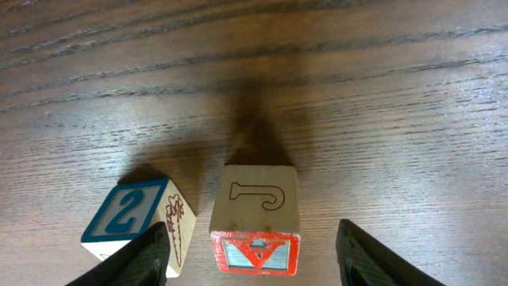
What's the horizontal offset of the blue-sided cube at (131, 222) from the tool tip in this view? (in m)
0.046 meters to the left

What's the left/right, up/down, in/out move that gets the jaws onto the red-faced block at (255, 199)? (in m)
0.001 meters to the right, then 0.014 meters up, then 0.002 meters forward

